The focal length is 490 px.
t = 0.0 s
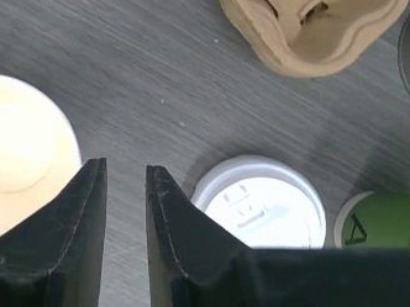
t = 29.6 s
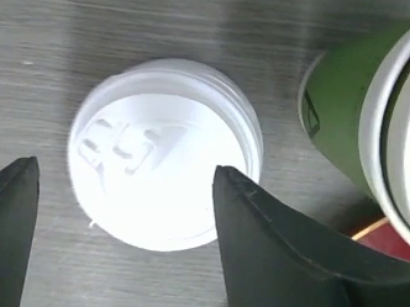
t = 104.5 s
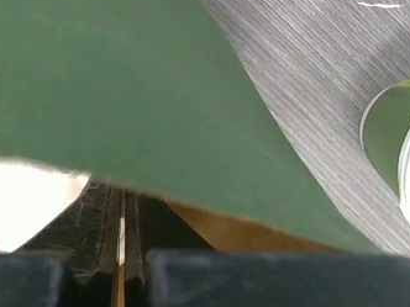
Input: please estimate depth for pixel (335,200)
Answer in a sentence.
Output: I'd say 325 mm.
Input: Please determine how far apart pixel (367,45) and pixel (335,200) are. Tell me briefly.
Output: Best guess: 99 mm.
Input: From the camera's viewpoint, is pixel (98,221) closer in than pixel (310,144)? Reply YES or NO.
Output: YES.
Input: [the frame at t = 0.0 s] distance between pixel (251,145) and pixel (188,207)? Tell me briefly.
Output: About 256 mm, straight-line.
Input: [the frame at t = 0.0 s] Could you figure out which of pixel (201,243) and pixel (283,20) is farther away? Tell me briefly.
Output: Probably pixel (283,20).
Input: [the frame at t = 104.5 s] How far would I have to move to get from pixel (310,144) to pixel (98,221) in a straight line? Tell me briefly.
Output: About 237 mm apart.
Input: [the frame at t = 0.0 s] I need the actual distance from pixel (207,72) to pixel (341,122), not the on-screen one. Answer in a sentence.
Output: I'd say 111 mm.
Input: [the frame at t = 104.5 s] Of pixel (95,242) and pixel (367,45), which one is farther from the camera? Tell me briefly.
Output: Pixel (367,45).
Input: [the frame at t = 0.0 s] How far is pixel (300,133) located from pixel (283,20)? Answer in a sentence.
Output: It's about 86 mm.
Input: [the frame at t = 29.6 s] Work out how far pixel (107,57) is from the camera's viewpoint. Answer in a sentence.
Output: It's roughly 240 mm from the lens.
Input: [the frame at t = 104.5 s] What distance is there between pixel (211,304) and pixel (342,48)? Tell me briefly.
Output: Roughly 291 mm.
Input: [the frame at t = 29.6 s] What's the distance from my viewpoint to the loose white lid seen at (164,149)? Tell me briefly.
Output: Looks like 218 mm.
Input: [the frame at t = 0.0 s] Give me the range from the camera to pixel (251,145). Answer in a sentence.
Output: That's 360 mm.
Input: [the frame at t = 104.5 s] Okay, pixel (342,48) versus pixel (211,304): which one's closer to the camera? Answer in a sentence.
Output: Pixel (211,304) is nearer the lens.
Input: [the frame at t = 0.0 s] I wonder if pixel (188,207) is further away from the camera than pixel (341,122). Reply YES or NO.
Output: NO.
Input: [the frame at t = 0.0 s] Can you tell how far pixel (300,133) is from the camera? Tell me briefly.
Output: Roughly 370 mm.
